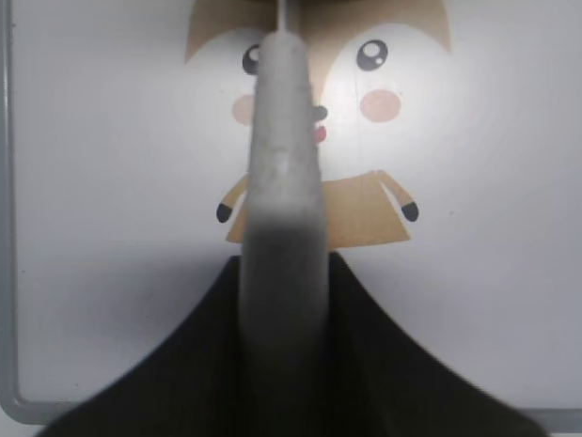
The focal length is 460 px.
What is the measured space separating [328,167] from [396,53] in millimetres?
44

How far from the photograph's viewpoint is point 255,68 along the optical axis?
0.156 metres

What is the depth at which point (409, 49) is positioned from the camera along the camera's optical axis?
151mm

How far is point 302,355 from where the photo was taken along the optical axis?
93mm

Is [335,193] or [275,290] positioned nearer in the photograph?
[275,290]

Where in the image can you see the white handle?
(284, 171)

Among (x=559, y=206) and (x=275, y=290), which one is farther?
(x=559, y=206)

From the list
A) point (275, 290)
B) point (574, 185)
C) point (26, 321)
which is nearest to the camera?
point (275, 290)

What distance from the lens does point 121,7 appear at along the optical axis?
15.9cm

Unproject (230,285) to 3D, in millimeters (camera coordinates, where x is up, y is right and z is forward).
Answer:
(-15, -14, 107)

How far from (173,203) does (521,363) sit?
5.05 inches

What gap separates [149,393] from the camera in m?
0.067

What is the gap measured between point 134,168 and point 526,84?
13.4 centimetres

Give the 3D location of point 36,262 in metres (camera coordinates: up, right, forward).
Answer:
(-0.016, -0.092, 0.168)

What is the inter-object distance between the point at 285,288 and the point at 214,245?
73mm

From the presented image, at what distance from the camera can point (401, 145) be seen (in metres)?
0.153

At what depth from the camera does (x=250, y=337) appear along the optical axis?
94mm

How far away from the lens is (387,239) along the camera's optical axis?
6.13 inches
